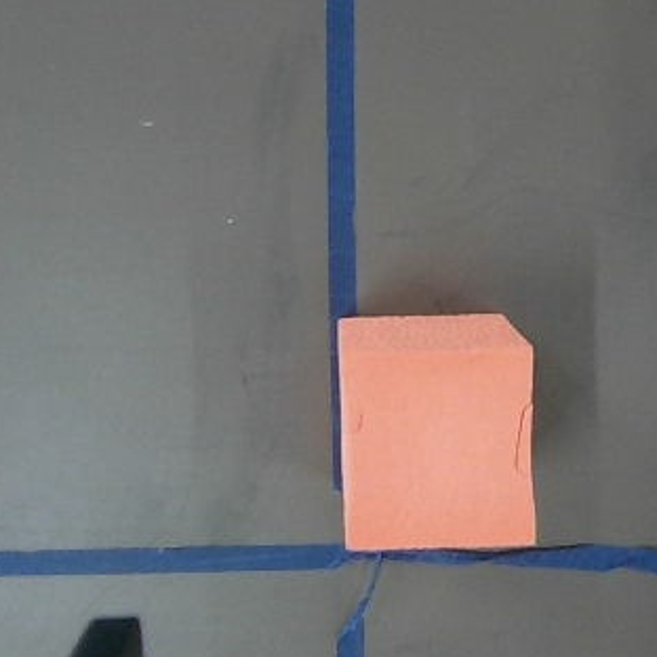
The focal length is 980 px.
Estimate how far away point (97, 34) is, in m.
0.34
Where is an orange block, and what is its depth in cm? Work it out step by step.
Position in the image: (434, 386)
Edges: (342, 434), (529, 429)
Size in pixels = √((529 − 342)² + (434 − 429)²) = 187 px
Real size ≈ 5.7 cm
Depth = focal length × real size / size in pixels = 980 × 5.7 / 187 = 29.9 cm
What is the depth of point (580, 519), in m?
0.36
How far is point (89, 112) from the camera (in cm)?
34.3
